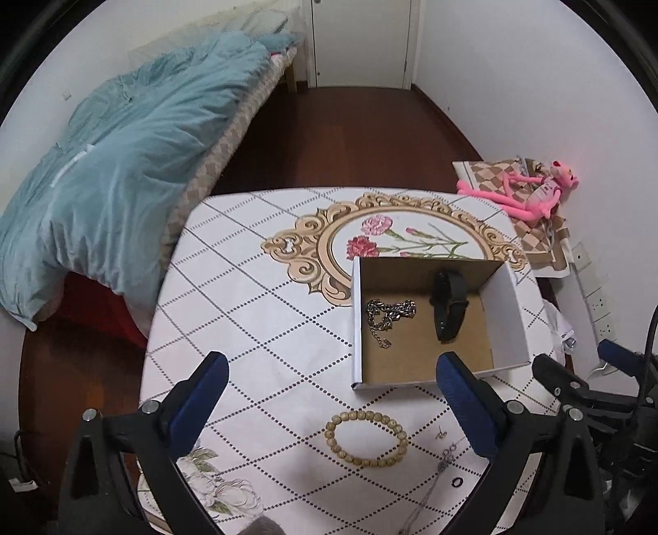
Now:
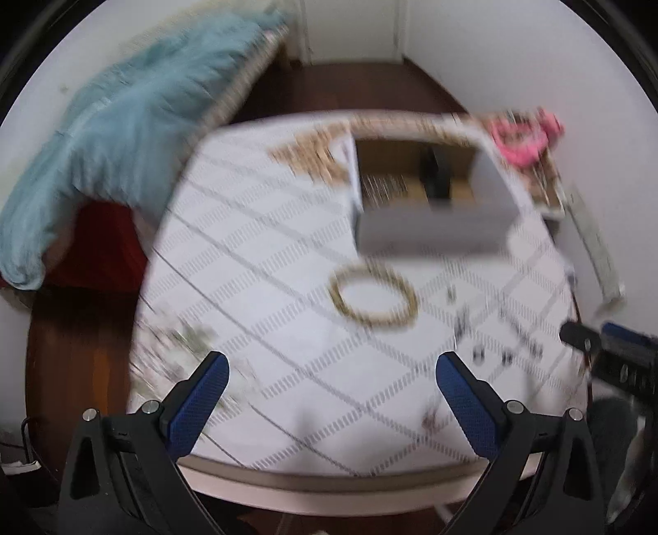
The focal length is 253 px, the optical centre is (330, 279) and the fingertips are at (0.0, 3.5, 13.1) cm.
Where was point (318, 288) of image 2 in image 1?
[312, 428]
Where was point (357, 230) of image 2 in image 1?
[355, 386]
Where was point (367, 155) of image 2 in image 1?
[374, 275]
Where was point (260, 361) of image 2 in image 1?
[258, 482]
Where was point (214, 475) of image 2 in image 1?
out of view
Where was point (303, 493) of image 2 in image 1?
out of view
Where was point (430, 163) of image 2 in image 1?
[443, 286]
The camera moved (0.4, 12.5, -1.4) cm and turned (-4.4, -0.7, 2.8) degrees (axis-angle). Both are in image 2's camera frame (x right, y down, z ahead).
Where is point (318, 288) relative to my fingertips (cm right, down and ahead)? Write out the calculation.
In image 1: (312, 428)
Lens distortion: too large to triangulate
Depth ≈ 25.1 cm
Right of the camera = (x - centre x) × depth / focal length = (318 - 330) × 25.1 / 253 = -1.2 cm
Down from the camera = (y - centre y) × depth / focal length = (288 - 279) × 25.1 / 253 = 0.9 cm
Offset = (right, down, depth) - fingertips = (-1.2, 0.9, 25.1) - (0.0, 3.5, 13.1) = (-1.2, -2.6, 12.0) cm
If I closed now, would that point be between the fingertips? no
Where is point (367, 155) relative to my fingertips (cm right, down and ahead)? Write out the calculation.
In image 1: (374, 275)
Lens distortion: too large to triangulate
Depth ≈ 28.0 cm
Right of the camera ≈ 4.5 cm
Down from the camera ≈ -15.2 cm
Offset = (right, down, depth) - fingertips = (4.5, -15.2, 28.0) - (0.0, 3.5, 13.1) = (4.5, -18.7, 14.9) cm
If I closed now, would that point be between the fingertips? no
